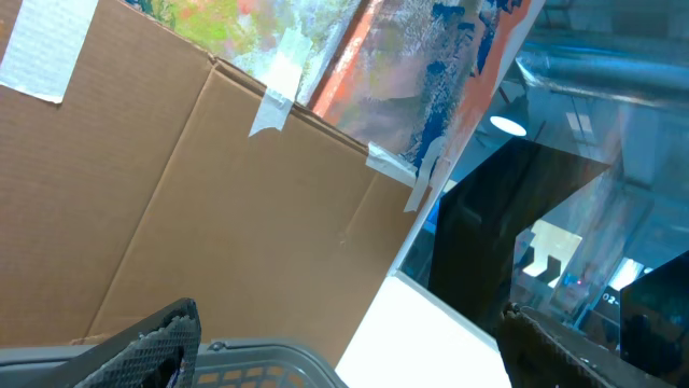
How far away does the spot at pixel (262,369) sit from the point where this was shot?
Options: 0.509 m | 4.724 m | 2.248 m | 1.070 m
0.509 m
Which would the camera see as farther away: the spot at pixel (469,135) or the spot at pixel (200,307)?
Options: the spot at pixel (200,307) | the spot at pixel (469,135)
the spot at pixel (469,135)
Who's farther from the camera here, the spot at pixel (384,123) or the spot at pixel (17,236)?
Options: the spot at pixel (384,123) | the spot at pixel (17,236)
the spot at pixel (384,123)
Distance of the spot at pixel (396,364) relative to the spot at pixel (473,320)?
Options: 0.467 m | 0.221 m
0.221 m
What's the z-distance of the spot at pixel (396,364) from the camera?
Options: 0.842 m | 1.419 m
0.842 m
